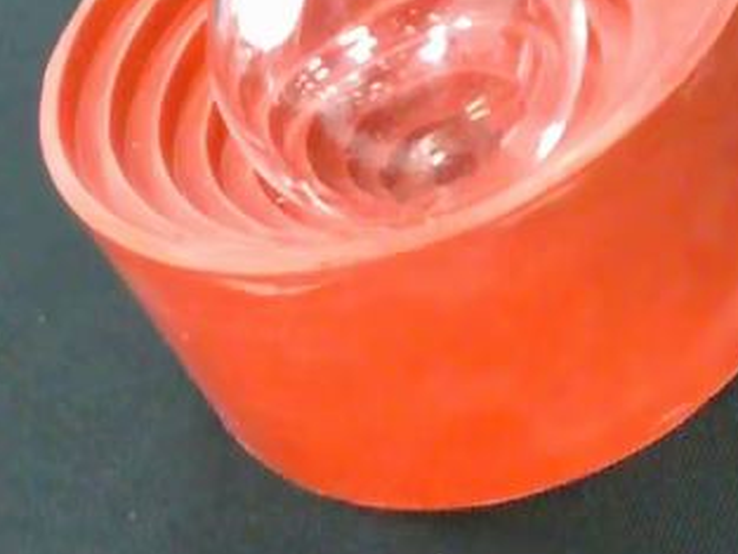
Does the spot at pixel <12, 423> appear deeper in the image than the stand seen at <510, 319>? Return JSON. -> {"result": true}
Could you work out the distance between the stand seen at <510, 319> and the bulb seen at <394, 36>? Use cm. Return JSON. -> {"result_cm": 3.9}
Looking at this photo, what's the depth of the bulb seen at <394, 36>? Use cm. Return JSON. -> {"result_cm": 17.5}
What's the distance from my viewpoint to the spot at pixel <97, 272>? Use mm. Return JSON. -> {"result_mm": 242}
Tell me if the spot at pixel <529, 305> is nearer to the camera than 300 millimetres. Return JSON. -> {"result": true}
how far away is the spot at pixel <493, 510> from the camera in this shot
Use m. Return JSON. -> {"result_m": 0.187}
